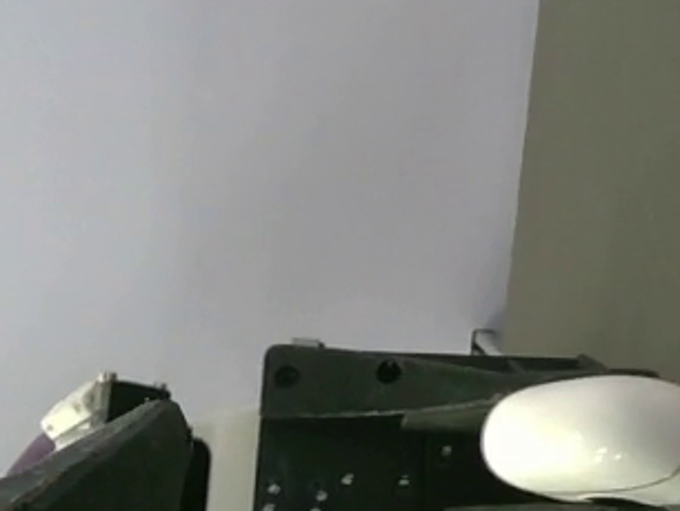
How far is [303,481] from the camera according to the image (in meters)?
0.261

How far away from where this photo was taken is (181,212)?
2.380 feet

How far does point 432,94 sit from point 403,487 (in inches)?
20.68

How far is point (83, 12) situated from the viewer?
676 mm

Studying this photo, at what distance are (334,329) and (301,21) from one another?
26.0cm

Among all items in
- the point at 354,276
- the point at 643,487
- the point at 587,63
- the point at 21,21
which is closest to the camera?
the point at 643,487

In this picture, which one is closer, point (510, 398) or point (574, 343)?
point (510, 398)

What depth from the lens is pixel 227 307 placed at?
2.471 ft

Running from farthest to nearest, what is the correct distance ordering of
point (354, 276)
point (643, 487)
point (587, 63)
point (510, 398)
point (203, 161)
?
point (354, 276)
point (203, 161)
point (587, 63)
point (510, 398)
point (643, 487)

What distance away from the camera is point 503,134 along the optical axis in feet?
2.488

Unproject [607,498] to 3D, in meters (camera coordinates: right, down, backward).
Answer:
(0.058, 0.053, -0.181)

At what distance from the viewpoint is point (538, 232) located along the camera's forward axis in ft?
2.237

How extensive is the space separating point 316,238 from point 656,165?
0.320 meters

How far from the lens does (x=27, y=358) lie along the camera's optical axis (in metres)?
0.731

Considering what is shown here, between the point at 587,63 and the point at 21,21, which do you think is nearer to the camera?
the point at 587,63

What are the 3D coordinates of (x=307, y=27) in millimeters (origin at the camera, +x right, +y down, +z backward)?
(-23, -179, -708)

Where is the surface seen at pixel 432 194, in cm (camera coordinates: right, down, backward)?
(8.2, -5.3, -76.1)

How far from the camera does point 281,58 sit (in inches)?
27.94

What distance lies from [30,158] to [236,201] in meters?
0.154

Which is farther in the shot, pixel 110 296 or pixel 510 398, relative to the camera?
pixel 110 296

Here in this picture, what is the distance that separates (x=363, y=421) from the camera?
0.838 feet

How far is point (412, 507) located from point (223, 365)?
523mm

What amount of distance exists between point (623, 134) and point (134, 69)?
36.9cm
